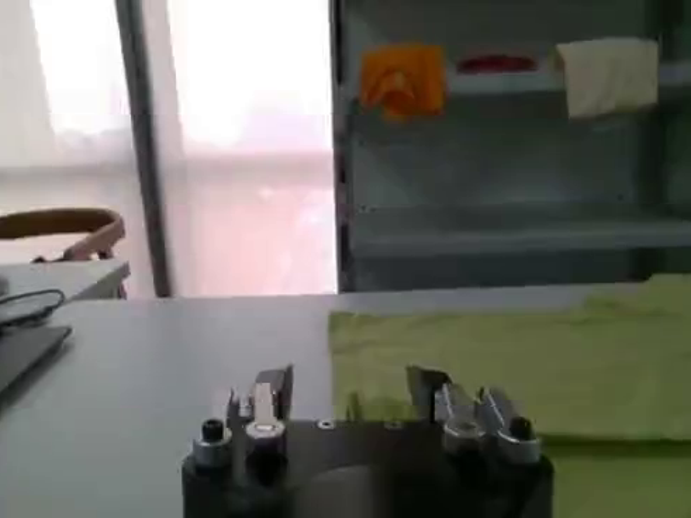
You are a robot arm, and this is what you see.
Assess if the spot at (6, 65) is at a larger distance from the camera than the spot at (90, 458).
Yes
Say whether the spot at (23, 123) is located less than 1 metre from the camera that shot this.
No
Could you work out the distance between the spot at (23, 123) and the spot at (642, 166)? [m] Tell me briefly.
The distance is about 2.08 metres.
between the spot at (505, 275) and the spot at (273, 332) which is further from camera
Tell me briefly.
I'd go with the spot at (505, 275).
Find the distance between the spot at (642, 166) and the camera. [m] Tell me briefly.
That's 1.43 metres.
